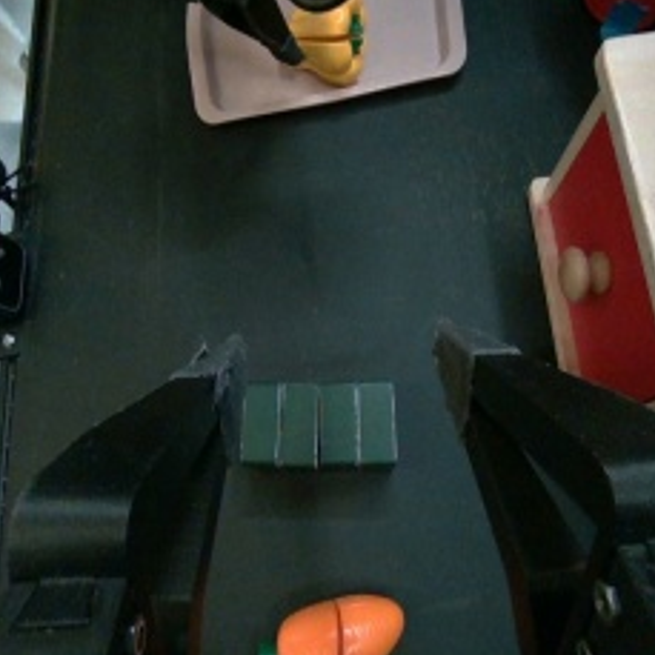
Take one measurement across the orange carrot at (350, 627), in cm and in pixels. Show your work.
Actual size ≈ 6.6 cm
Opposite edges: (278, 627), (404, 627)
Apparent size = 404 - 278 = 126 px
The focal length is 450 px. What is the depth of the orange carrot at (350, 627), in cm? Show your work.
Depth = focal length * actual size / apparent size = 450 * 6.6 / 126 = 23.6 cm
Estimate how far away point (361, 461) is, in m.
0.246
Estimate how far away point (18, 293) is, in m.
0.315
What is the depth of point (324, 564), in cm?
26.3
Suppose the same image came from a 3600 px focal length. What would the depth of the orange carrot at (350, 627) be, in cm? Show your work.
Depth = focal length * actual size / apparent size = 3600 * 6.6 / 126 = 188.6 cm
